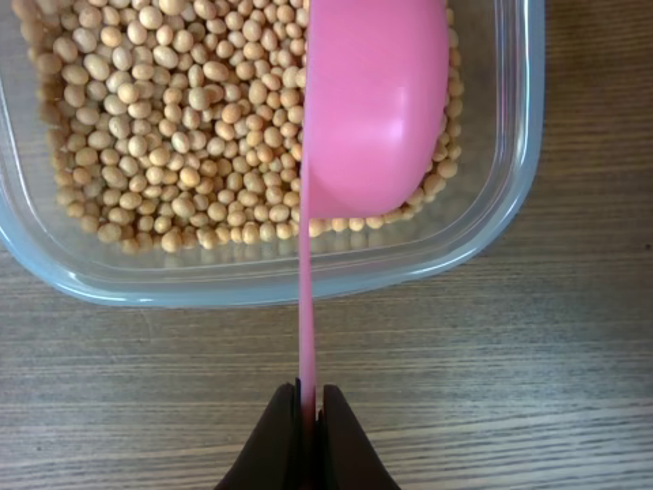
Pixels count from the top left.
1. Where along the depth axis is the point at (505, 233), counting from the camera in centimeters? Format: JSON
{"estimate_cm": 20.8}
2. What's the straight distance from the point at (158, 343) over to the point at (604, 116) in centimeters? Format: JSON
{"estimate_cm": 23.0}
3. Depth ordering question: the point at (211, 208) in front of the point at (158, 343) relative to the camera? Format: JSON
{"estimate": true}
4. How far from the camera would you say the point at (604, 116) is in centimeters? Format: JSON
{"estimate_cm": 20.0}
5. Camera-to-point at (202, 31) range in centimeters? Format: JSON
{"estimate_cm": 14.1}
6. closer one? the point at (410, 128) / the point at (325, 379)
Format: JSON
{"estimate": "point at (410, 128)"}
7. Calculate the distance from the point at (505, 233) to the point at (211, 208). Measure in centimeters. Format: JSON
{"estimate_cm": 13.5}
